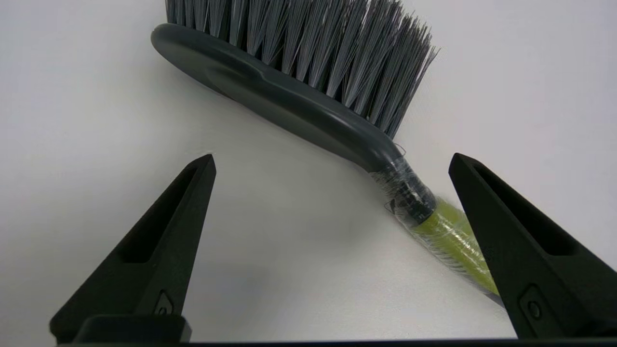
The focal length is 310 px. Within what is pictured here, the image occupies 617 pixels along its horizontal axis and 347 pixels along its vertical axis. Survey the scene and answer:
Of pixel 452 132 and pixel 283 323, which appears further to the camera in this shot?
pixel 452 132

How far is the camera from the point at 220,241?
17.2cm

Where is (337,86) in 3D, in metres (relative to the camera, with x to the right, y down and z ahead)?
(0.011, -0.042, 0.143)

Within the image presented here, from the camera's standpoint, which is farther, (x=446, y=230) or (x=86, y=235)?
(x=86, y=235)

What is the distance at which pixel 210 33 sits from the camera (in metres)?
0.138

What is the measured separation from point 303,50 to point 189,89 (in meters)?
0.084

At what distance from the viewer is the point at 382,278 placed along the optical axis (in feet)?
0.563

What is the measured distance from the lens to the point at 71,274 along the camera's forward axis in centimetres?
16.5

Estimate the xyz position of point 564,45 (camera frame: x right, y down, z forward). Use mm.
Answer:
(165, -87, 203)

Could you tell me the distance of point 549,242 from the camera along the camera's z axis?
80 mm

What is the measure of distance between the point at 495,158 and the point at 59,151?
25.5cm

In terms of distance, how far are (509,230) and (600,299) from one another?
25mm

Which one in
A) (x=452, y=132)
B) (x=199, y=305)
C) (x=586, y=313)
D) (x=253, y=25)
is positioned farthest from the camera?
(x=452, y=132)

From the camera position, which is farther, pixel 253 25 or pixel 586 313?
pixel 253 25

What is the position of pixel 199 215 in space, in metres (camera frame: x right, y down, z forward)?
(-0.038, 0.013, 0.104)

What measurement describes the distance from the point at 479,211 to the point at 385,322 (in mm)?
96

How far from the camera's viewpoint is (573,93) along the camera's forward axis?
196 millimetres

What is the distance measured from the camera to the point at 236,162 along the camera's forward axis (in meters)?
0.180

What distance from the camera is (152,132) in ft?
0.592

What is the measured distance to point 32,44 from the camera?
0.611 feet

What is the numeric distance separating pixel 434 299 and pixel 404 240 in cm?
3.6

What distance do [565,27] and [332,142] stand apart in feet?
0.611

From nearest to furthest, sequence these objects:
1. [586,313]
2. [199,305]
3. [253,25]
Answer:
1. [586,313]
2. [253,25]
3. [199,305]
